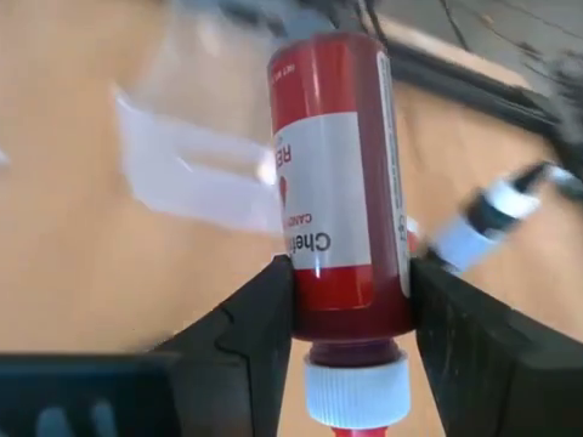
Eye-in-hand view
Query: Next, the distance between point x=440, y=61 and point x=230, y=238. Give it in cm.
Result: Around 44.9 cm, point to point.
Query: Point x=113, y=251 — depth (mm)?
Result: 237 mm, roughly.
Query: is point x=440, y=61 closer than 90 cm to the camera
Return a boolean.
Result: True
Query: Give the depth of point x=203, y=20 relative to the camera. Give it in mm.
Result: Roughly 351 mm from the viewpoint.
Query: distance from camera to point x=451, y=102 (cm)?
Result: 52.6 cm or so.
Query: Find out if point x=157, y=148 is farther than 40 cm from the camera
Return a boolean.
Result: False
